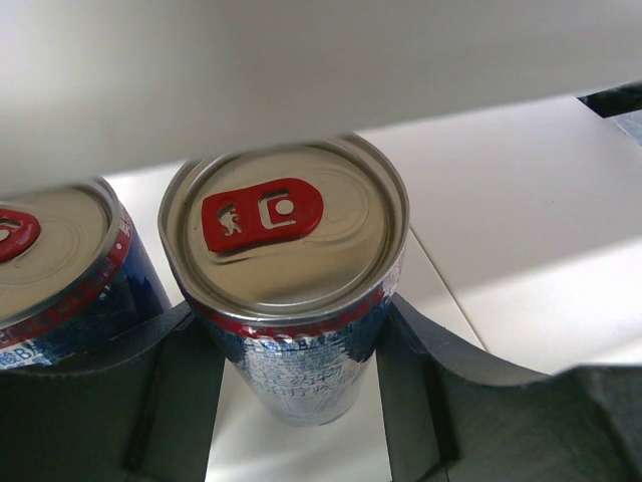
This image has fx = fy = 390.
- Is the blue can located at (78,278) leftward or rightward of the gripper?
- Left
